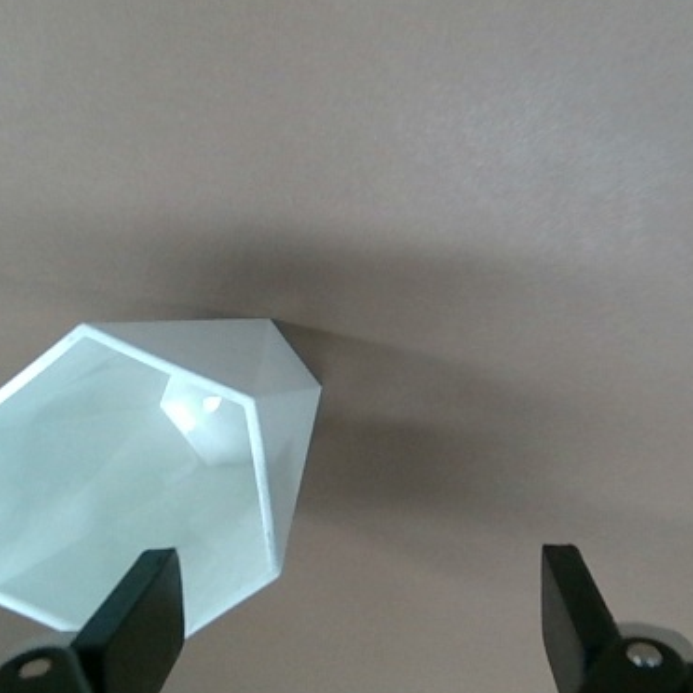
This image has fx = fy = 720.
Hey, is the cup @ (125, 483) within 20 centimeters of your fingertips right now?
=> yep
